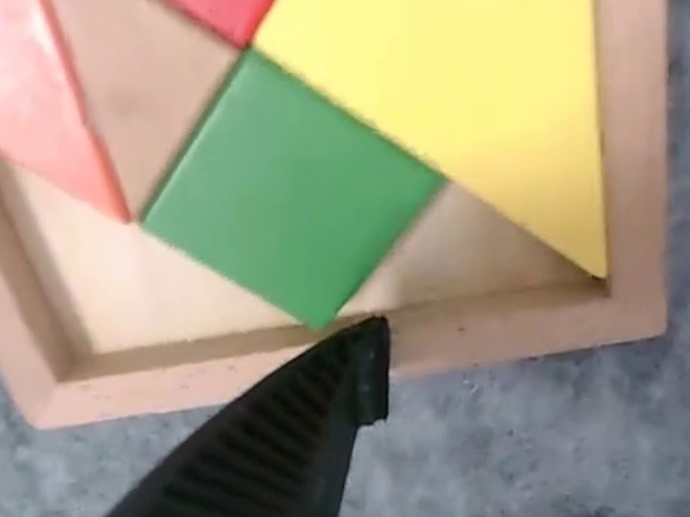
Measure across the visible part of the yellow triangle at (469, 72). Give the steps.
Physical size ≈ 4.6 cm
Opposite edges: (304, 80), (595, 67)
Apparent size = √((595 - 304)² + (80 - 67)²) = 291 px
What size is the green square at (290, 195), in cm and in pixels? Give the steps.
Physical size ≈ 3.7 cm
Opposite edges: (193, 136), (385, 253)
Apparent size = √((385 - 193)² + (253 - 136)²) = 225 px
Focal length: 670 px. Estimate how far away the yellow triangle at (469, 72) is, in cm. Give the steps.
Depth = focal length × physical size / apparent size = 670 × 4.6 / 291 = 10.6 cm
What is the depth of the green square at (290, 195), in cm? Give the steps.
Depth = focal length × physical size / apparent size = 670 × 3.7 / 225 = 11.0 cm
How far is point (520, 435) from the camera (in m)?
0.140
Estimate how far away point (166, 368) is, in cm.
12.7
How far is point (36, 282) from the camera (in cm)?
12.3
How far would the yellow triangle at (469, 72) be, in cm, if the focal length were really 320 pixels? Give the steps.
Depth = focal length × physical size / apparent size = 320 × 4.6 / 291 = 5.1 cm
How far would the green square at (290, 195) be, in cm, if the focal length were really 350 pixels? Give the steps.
Depth = focal length × physical size / apparent size = 350 × 3.7 / 225 = 5.8 cm
